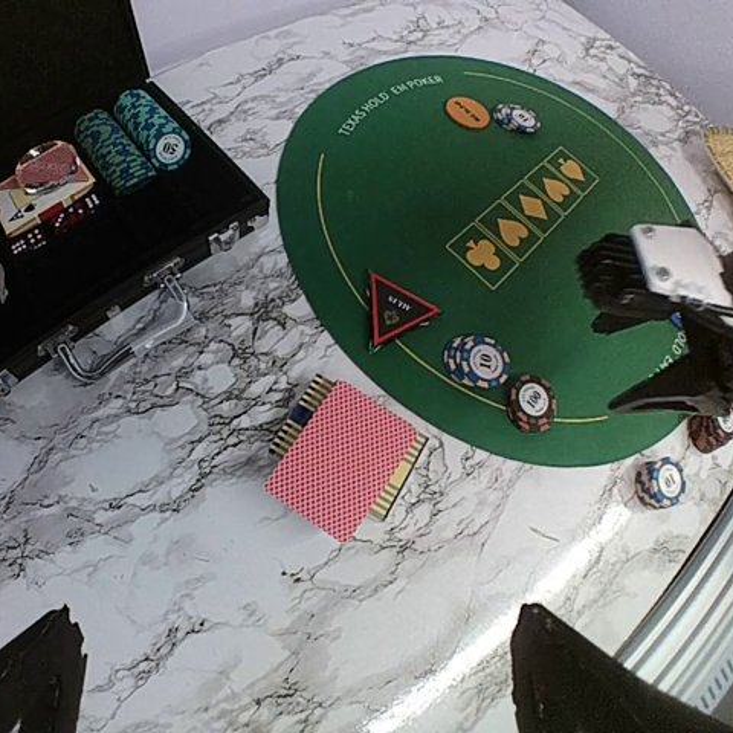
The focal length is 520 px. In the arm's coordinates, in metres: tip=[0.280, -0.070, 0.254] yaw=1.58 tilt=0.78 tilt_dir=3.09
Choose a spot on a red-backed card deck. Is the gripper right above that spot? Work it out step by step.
Red-backed card deck: at (350, 454)
Where the gripper would land: (278, 583)
Error right in the picture ≈ 0.046 m
Error up in the picture ≈ 0.082 m
Picture right, in the arm's axes = (cos(yaw), sin(yaw)) = (cos(1.58), sin(1.58)) = (-0.009, 1.000)
Picture up, in the arm's axes = (-sin(yaw), cos(yaw)) = (-1.000, -0.009)
Move = error right · picture right + error up · picture up = 0.046 · (-0.009, 1.000) + 0.082 · (-1.000, -0.009) = (-0.082, 0.045) m
Goal = tip + move = (0.280, -0.070) + (-0.082, 0.045) = (0.198, -0.025) m
Distance to move = √((-0.082)² + 0.045²) = 0.094 m
Lined up (within 0.02 m)? 0.094 ≥ 0.02, so no
